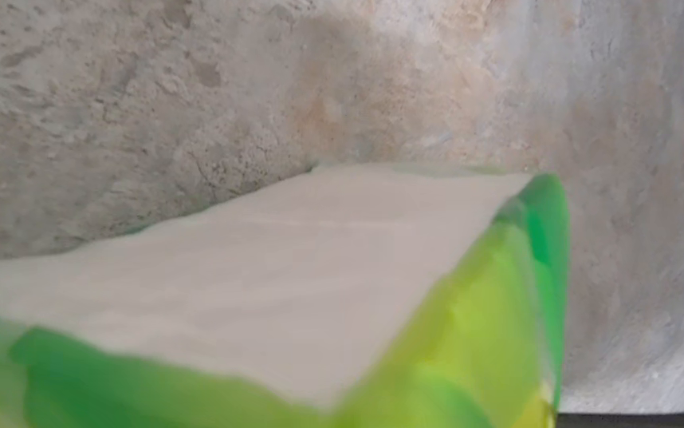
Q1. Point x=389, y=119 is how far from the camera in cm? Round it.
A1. 15 cm

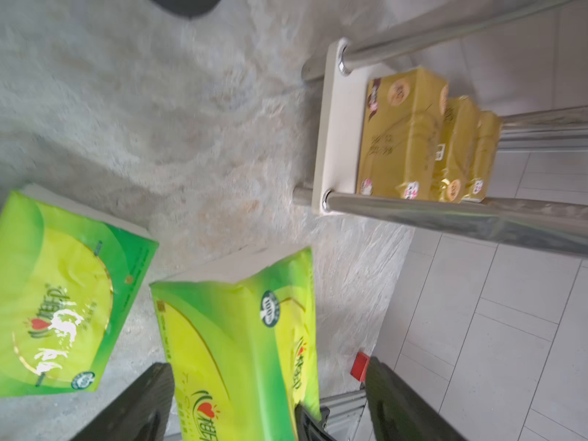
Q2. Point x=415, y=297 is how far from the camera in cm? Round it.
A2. 73 cm

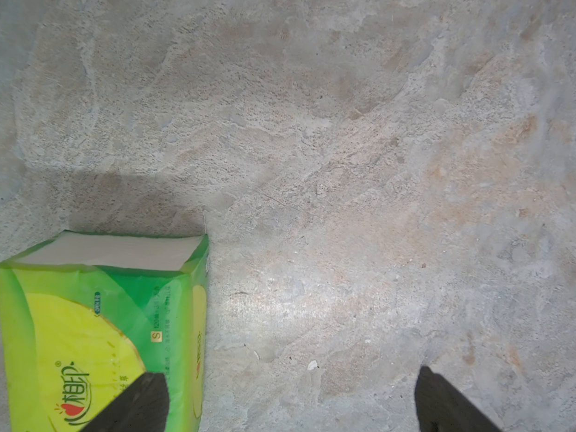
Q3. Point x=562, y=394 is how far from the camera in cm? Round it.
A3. 28 cm

